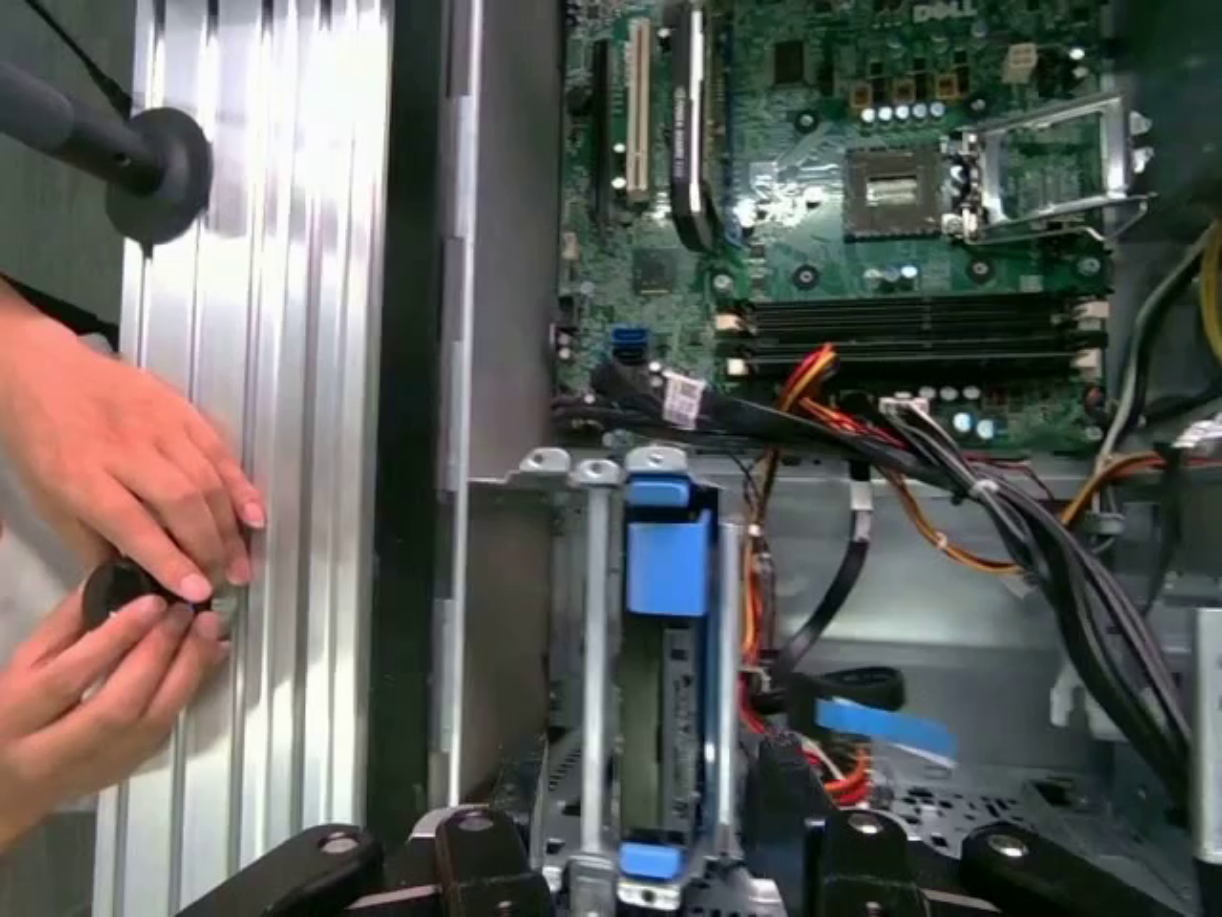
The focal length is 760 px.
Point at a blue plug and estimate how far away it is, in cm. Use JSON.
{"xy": [888, 728], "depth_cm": 16.4}
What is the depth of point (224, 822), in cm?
43.0
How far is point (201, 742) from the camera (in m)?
0.44
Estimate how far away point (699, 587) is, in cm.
21.7
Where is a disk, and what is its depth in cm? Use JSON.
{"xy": [671, 572], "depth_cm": 21.8}
